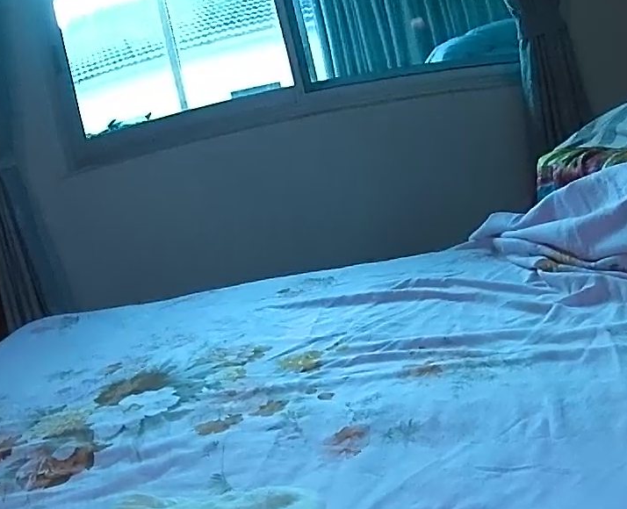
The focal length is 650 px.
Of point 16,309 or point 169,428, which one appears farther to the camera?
point 16,309

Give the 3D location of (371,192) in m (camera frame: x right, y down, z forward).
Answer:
(0.191, -0.210, 2.185)

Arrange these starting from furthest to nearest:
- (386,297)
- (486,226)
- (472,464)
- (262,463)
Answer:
(486,226), (386,297), (262,463), (472,464)

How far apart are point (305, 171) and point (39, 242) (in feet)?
3.172

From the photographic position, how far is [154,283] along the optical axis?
2286mm

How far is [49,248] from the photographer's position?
2.279m

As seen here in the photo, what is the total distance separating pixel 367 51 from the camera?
2.368 m

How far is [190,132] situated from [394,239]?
31.10 inches

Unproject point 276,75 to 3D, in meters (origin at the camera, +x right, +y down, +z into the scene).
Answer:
(-0.125, -0.660, 2.344)

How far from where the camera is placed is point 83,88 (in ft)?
7.820

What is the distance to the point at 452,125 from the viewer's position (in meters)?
2.137

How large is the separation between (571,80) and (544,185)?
34.01 inches

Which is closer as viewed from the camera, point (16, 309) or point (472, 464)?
point (472, 464)

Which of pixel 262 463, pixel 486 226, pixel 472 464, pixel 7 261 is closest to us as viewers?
pixel 472 464

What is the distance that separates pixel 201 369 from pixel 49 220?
1.578 m

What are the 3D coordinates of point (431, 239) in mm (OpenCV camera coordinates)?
(392, -59, 2179)

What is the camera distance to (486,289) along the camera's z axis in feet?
3.648

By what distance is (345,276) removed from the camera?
4.692 feet

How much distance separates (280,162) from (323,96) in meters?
0.277

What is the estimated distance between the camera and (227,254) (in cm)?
225.0

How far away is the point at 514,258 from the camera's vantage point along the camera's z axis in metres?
1.259

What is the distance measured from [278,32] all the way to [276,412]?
5.899ft

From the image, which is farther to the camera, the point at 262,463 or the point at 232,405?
the point at 232,405
